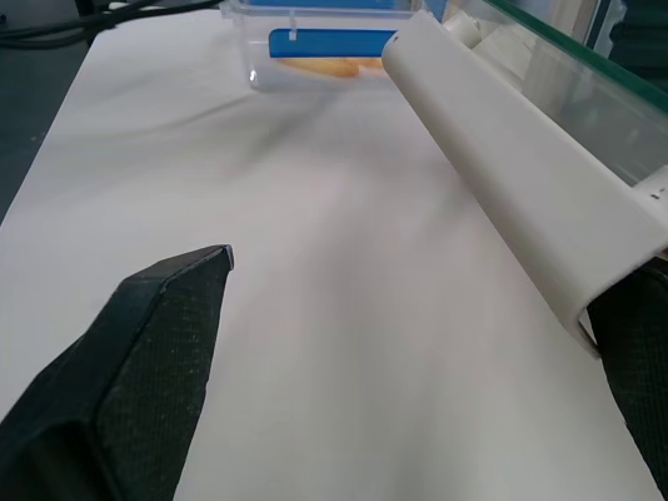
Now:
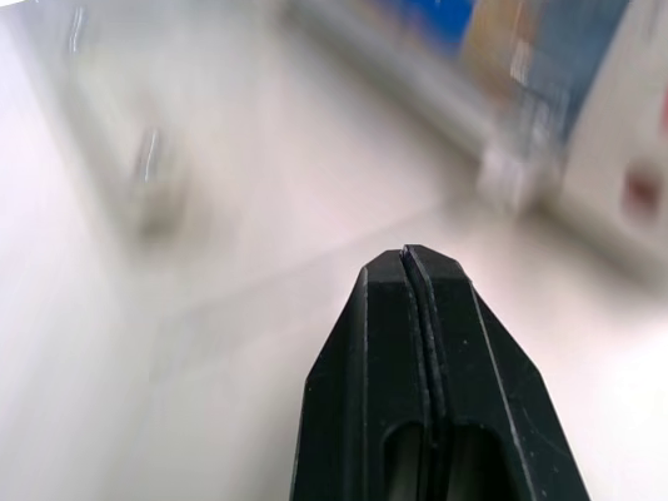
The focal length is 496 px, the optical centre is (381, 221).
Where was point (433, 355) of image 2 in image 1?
on the gripper
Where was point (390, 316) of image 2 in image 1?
on the gripper
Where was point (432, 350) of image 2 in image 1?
on the gripper
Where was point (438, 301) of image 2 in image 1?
on the gripper
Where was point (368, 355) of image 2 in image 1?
on the gripper
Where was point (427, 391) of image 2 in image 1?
on the gripper
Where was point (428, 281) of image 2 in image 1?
on the gripper
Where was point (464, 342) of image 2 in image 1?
on the gripper
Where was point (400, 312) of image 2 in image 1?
on the gripper
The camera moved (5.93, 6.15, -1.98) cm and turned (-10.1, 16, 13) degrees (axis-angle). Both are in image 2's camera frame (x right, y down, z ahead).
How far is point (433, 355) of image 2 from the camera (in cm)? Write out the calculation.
In image 1: it moves with the camera, so can't triangulate
Depth by eye ≈ 6.4 cm
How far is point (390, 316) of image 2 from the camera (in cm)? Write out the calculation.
In image 1: it moves with the camera, so can't triangulate
Depth by eye ≈ 7.0 cm
